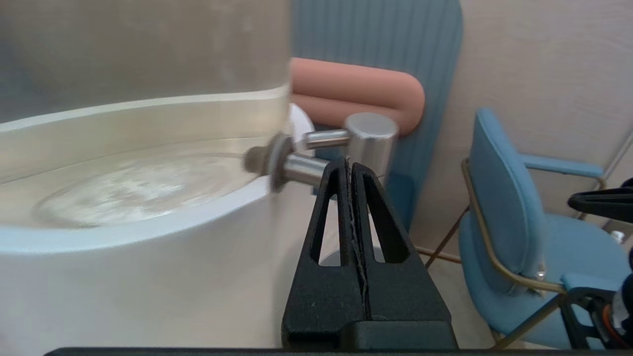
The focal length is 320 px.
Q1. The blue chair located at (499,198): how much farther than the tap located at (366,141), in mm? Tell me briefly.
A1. It's 538 millimeters deeper.

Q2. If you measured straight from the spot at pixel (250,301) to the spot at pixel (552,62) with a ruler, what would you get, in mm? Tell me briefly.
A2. It comes to 1112 millimeters.

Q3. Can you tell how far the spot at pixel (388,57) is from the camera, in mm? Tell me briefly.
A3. Approximately 1033 millimeters.

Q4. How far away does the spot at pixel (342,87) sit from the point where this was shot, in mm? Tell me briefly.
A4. 1089 millimeters or so.

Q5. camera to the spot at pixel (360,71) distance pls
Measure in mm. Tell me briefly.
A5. Around 1065 millimeters.

